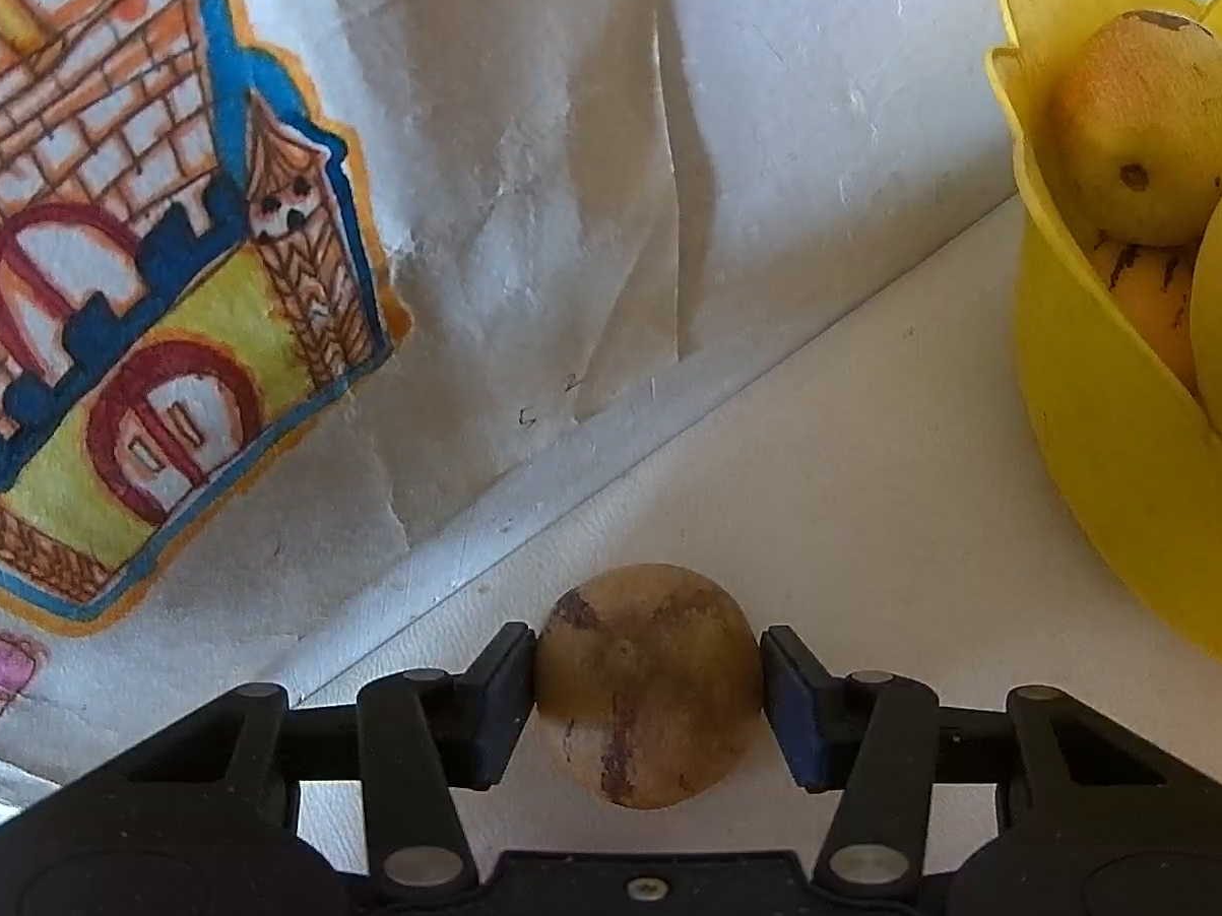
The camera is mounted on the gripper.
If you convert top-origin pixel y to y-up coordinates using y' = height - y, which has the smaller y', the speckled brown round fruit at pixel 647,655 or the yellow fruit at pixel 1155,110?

the speckled brown round fruit

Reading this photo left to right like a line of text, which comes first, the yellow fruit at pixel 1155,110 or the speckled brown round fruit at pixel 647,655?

the speckled brown round fruit

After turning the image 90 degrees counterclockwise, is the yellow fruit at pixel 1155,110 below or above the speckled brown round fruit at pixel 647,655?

above

